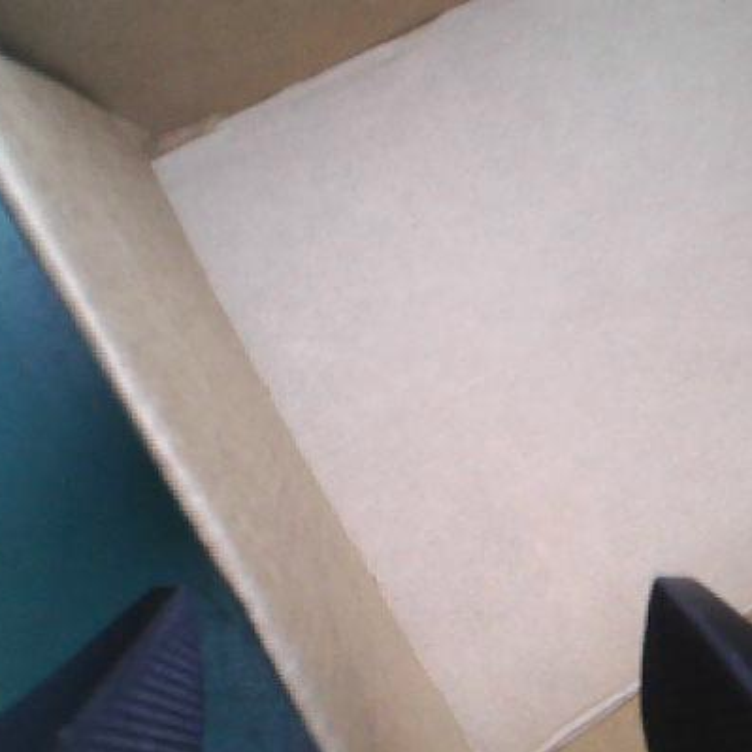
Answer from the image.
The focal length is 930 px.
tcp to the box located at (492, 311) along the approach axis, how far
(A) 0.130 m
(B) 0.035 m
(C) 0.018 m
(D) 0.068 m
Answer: A
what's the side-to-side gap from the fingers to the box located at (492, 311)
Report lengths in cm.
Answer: Right 1.9 cm
